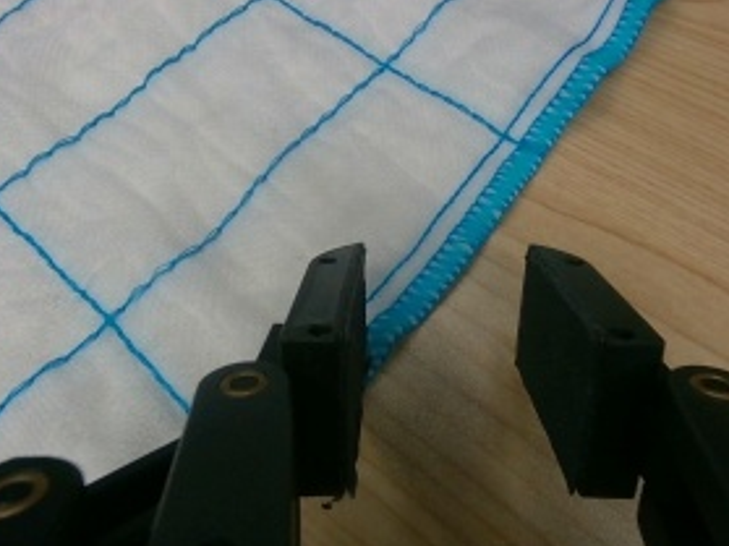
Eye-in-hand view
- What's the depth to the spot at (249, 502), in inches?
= 2.0
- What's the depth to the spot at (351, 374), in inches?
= 3.0
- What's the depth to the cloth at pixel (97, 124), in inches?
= 5.6
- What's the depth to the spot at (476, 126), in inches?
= 5.5
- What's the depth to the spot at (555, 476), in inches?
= 4.0
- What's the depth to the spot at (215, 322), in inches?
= 4.6
